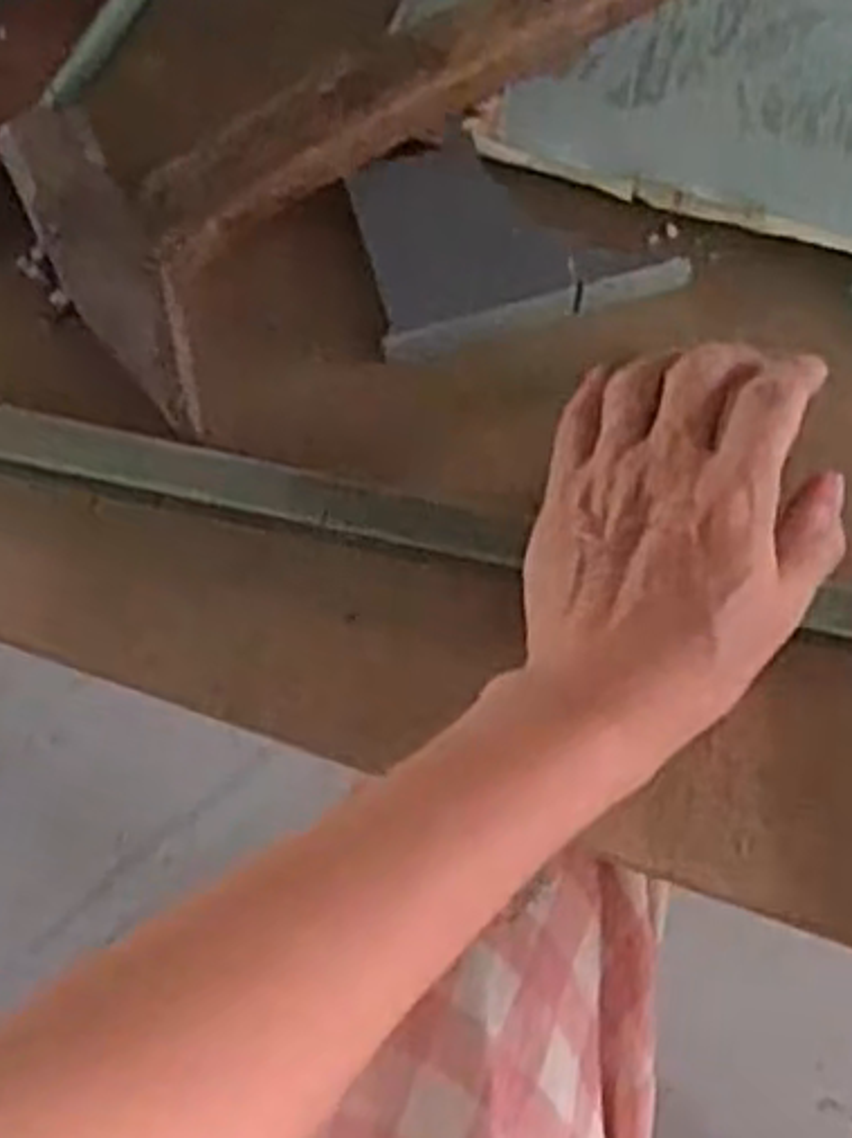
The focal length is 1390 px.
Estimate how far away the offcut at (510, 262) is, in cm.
48.2
